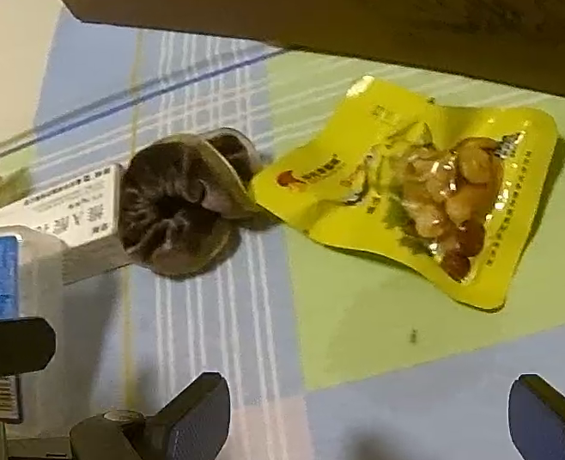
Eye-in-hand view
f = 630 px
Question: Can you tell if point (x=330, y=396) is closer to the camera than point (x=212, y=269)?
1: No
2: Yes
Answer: 2

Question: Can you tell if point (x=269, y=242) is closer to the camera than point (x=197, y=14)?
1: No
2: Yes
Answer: 2

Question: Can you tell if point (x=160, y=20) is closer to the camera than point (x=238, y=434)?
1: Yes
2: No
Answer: 2

